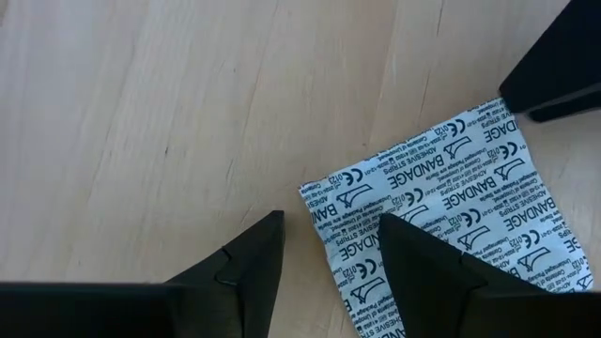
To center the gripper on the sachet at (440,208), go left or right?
right
